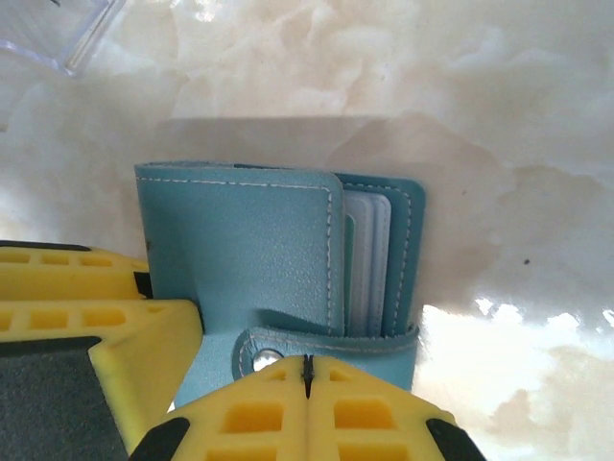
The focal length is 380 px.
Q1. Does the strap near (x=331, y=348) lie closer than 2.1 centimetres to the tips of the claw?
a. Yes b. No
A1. a.

